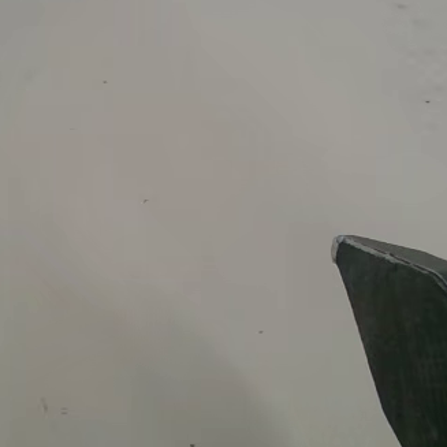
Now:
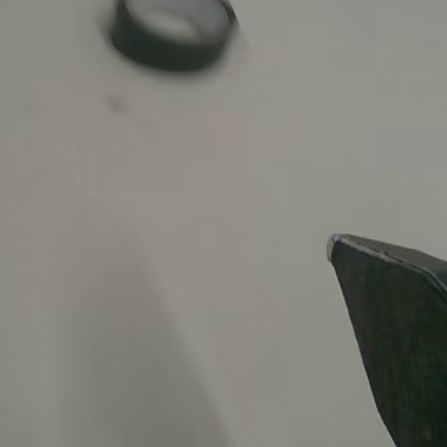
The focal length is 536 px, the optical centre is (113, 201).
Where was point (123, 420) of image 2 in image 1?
[190, 125]
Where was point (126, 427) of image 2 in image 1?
[194, 128]
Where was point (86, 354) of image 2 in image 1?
[146, 100]
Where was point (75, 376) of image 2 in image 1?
[145, 111]
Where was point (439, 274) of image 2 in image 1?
on the gripper
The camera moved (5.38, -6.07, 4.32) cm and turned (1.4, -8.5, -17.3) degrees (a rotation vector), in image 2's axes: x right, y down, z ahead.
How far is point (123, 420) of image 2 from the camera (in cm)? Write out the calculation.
In image 1: (190, 125)
Lens distortion: small
Without the rotation = (190, 125) rotated by (-1.4, 8.5, 17.3) degrees = (290, 175)
Disparity in y = 175 - 420 = -245 px
Pixels from centre = 175 - 201 = -26 px
Depth = (focal length · move down - pixels from centre · move ahead) / disparity = (536 · (-6.07) - (-26) · 4.32) / (-245) = (-3253.52 - (-112.32)) / (-245) = -3141.2 / (-245) = 12.8 cm
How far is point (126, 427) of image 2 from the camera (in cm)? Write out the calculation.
In image 1: (194, 128)
Lens distortion: small
Without the rotation = (194, 128) rotated by (-1.4, 8.5, 17.3) degrees = (293, 179)
Disparity in y = 179 - 427 = -248 px
Pixels from centre = 179 - 201 = -22 px
Depth = (focal length · move down - pixels from centre · move ahead) / disparity = (536 · (-6.07) - (-22) · 4.32) / (-248) = (-3253.52 - (-95.04)) / (-248) = -3158.48 / (-248) = 12.7 cm
